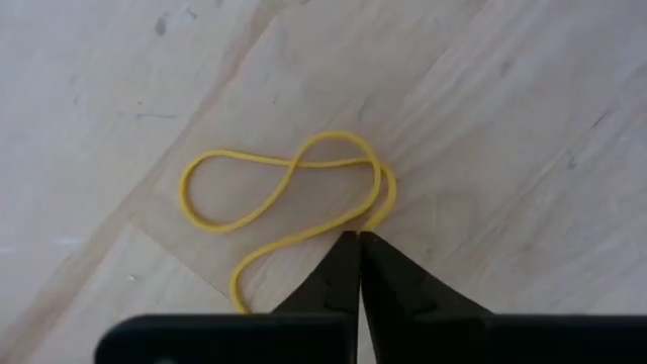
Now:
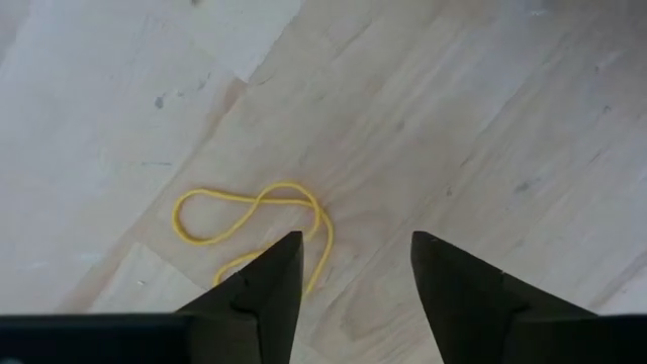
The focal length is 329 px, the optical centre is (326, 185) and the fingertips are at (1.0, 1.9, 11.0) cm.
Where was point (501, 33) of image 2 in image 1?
out of view
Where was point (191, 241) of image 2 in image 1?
[202, 224]
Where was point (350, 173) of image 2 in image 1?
[429, 132]
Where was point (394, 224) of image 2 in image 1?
[487, 210]
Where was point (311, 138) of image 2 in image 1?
[376, 78]
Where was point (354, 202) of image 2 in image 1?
[433, 174]
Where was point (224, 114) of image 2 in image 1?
[252, 44]
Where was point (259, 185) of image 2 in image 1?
[298, 144]
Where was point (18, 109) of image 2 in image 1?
out of view
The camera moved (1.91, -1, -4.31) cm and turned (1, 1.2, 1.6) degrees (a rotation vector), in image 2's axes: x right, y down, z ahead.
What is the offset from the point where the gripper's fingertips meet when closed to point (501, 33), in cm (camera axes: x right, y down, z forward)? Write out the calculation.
Match in image 1: out of view, so can't triangulate
Depth ≈ 13.1 cm
Right of the camera = (x - centre x) * depth / focal length = (501 - 326) * 13.1 / 329 = 7.0 cm
Down from the camera = (y - centre y) * depth / focal length = (33 - 185) * 13.1 / 329 = -6.1 cm
Offset = (right, down, depth) - fingertips = (7.0, -6.1, 13.1) - (1.0, 1.9, 11.0) = (6.0, -8.0, 2.1) cm
Would closing now pinch that exact spot? no
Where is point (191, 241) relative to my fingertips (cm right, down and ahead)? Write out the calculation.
Match in image 1: (202, 224)
Lens distortion: small
With the camera's turn undone = (202, 224) rotated by (-1, -1.2, -1.6) degrees = (195, 234)
Parallax in y = 234 - 241 = -7 px, too small to triangulate
Depth ≈ 15.8 cm
Right of the camera = (x - centre x) * depth / focal length = (191 - 326) * 15.8 / 329 = -6.5 cm
Down from the camera = (y - centre y) * depth / focal length = (241 - 185) * 15.8 / 329 = 2.7 cm
Offset = (right, down, depth) - fingertips = (-6.5, 2.7, 15.8) - (1.0, 1.9, 11.0) = (-7.5, 0.8, 4.8) cm
Would closing now pinch that exact spot? no
